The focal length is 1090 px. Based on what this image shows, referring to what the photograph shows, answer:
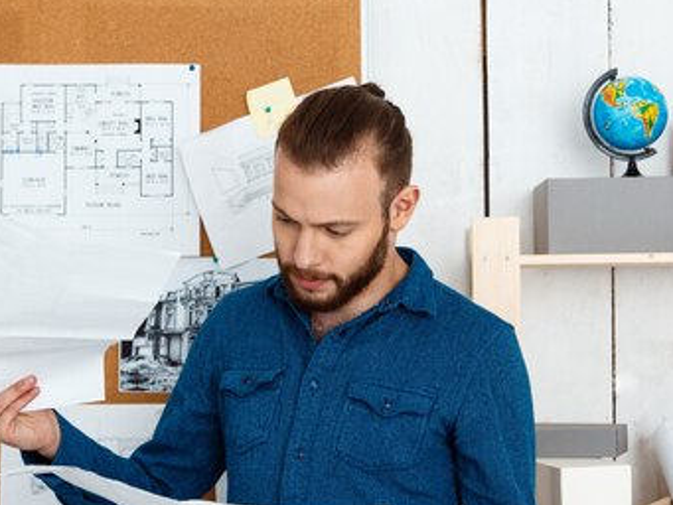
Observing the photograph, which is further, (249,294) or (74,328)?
(249,294)

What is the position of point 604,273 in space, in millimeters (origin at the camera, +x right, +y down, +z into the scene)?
(421, 32, 1685)

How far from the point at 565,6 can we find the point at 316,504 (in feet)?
2.96

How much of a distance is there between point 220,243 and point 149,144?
19cm

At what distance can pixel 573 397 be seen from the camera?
5.50 ft

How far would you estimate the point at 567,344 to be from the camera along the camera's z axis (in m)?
1.69

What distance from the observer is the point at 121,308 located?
1.16 m

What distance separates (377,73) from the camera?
173 cm

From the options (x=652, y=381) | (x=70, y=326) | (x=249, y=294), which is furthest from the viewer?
(x=652, y=381)

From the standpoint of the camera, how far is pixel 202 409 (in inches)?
55.0

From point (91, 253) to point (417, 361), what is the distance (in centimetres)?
38

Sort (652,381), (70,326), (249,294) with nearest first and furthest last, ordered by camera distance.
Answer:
(70,326)
(249,294)
(652,381)

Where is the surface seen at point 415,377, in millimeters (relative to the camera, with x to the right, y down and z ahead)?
(91, 145, 1255)

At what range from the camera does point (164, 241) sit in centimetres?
172

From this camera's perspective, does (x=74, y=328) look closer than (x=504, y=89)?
Yes

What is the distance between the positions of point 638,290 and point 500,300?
0.32 metres

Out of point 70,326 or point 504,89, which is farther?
point 504,89

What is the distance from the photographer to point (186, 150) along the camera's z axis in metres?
1.71

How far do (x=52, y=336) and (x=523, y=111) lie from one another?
86 cm

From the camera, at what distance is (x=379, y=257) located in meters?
1.25

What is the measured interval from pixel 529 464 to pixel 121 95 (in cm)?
88

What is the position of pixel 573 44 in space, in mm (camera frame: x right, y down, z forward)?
(371, -327, 1702)

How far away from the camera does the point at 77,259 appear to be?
1.14 meters
